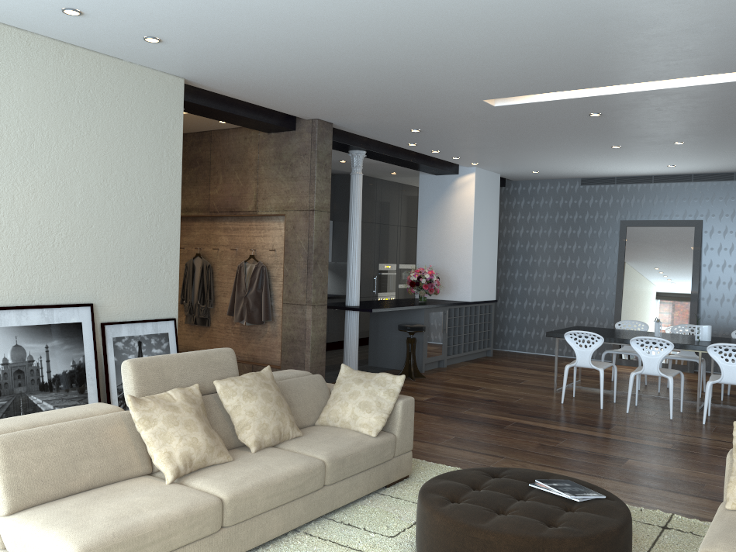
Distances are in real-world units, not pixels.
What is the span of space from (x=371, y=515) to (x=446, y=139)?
5259mm

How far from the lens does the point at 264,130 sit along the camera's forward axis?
7.48m

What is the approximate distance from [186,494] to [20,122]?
289 centimetres

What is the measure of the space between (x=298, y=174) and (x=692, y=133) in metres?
4.25

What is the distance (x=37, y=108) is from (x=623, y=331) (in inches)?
274

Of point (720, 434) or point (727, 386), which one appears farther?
point (727, 386)

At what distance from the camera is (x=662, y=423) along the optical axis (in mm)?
6782

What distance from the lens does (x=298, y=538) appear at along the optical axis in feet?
12.1

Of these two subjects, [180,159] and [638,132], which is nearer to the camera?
[180,159]

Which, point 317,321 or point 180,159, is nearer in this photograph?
point 180,159

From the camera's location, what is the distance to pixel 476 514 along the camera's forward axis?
320 cm

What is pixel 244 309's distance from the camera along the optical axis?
25.5 feet

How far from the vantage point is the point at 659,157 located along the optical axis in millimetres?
9015

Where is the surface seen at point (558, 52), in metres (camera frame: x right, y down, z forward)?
(1.31, -1.54, 4.71)

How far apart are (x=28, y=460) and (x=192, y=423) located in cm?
82

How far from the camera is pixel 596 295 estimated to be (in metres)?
11.2

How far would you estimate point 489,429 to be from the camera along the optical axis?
635 centimetres

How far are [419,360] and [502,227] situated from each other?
3767mm

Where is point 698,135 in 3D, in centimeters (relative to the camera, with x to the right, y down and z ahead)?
(359, -153, 743)

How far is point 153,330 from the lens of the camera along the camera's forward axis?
18.3ft

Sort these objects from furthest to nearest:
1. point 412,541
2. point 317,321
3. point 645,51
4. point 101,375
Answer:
point 317,321 > point 101,375 > point 645,51 > point 412,541

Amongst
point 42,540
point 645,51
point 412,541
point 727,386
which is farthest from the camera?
point 727,386

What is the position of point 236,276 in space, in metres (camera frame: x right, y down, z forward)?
(-1.52, 0.00, 7.96)
